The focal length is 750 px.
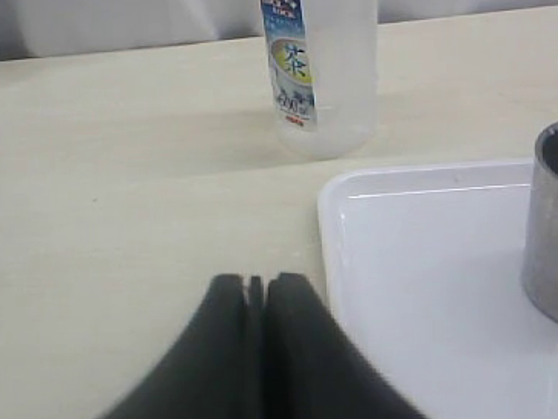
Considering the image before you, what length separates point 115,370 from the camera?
1.216ft

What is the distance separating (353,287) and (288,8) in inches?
6.64

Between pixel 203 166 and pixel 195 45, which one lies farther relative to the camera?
pixel 195 45

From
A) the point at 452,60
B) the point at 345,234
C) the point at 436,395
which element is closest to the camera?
the point at 436,395

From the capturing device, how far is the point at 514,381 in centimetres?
34.4

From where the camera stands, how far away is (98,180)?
0.509 metres

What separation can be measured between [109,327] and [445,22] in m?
0.427

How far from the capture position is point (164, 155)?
1.726ft

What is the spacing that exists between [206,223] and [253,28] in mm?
282

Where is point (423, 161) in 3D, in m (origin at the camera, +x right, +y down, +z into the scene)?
(0.094, -0.031, 0.492)

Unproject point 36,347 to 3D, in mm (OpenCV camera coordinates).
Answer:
(-123, 70, 389)

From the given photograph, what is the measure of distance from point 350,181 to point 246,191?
0.068m

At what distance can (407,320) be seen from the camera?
0.379 m

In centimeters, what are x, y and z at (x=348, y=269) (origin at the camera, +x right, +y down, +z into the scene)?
(3.8, 3.2, 41.3)

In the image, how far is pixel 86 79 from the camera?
2.097 feet

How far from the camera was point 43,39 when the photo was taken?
67.6 cm

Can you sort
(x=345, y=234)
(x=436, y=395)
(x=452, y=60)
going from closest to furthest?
(x=436, y=395)
(x=345, y=234)
(x=452, y=60)

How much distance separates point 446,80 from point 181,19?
243mm

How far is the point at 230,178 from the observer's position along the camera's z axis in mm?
496

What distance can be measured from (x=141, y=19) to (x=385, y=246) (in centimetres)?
35.4

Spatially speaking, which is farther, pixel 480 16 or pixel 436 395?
pixel 480 16

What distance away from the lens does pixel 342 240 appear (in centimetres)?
43.3
